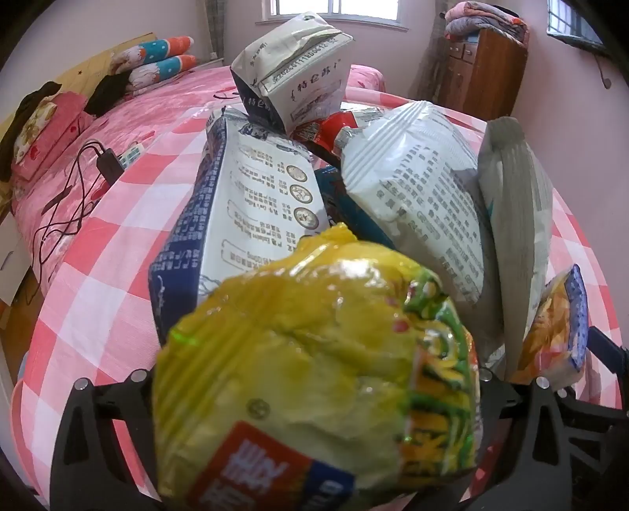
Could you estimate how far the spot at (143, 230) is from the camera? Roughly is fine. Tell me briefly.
Seen from the camera, the spot at (143, 230) lies at a depth of 6 in.
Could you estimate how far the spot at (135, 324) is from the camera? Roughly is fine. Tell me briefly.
Seen from the camera, the spot at (135, 324) lies at a depth of 4 in.
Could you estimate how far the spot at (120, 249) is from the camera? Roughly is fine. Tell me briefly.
Seen from the camera, the spot at (120, 249) lies at a depth of 6 in.
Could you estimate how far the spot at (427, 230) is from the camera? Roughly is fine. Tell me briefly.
Seen from the camera, the spot at (427, 230) lies at a depth of 3 in.
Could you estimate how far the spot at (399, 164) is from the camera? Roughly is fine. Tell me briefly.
Seen from the camera, the spot at (399, 164) lies at a depth of 3 in.
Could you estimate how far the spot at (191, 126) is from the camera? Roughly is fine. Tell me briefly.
Seen from the camera, the spot at (191, 126) lies at a depth of 11 in.
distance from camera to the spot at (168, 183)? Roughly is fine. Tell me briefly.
The range from the camera to the spot at (168, 183) is 8 in.
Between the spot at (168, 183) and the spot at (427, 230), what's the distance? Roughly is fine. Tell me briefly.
The Euclidean distance from the spot at (168, 183) to the spot at (427, 230) measures 9 in.
